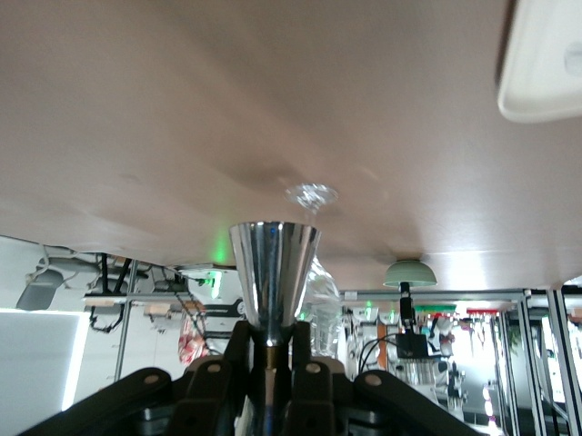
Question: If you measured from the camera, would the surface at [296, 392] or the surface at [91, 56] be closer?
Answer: the surface at [296, 392]

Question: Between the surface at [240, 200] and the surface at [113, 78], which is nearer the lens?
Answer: the surface at [113, 78]

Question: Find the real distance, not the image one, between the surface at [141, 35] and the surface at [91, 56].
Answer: about 4.5 cm

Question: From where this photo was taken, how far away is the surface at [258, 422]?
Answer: about 13.2 cm

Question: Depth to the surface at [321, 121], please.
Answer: about 29.6 cm

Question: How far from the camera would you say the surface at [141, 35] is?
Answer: about 21.1 cm

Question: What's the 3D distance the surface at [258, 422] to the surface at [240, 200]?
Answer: about 38.0 cm

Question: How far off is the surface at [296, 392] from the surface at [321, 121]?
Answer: about 23.8 cm

